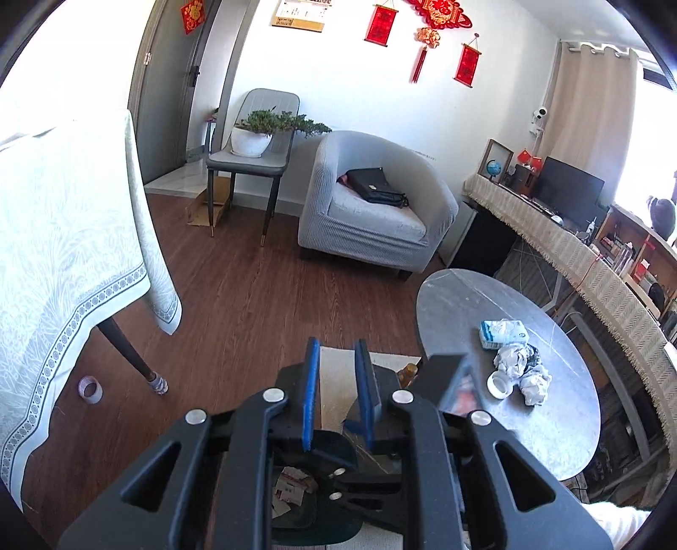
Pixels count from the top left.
the spot at pixel (254, 287) distance from the white lid at (499, 385): 99.3 cm.
the round grey table at (465, 305) distance from the blue-white tissue pack at (503, 332): 9.9 cm.
the grey armchair at (372, 207) distance from the plant at (262, 122): 67.0 cm.
the spot at pixel (373, 212) distance from the spot at pixel (447, 367): 107.1 cm.
the spot at pixel (343, 88) distance from the spot at pixel (477, 368): 161.4 cm.
the spot at pixel (327, 168) distance from the spot at pixel (146, 437): 113.2 cm.
the blue-white tissue pack at (503, 332) depth value: 33.0 cm.
deeper of the spot at pixel (343, 88) and the round grey table at (465, 305): The spot at pixel (343, 88).
